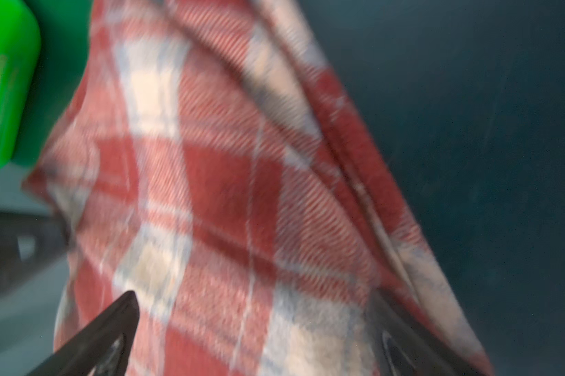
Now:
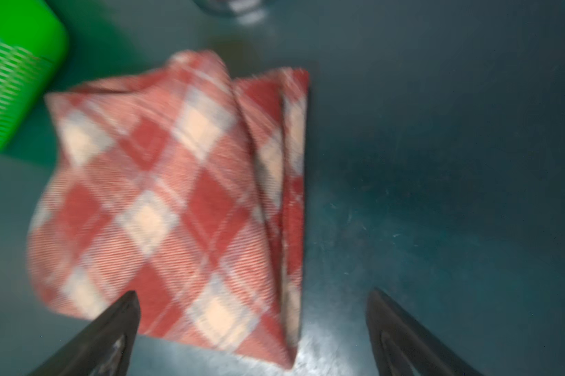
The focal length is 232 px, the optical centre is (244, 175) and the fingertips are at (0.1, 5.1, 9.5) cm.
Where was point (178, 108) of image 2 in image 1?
[120, 93]
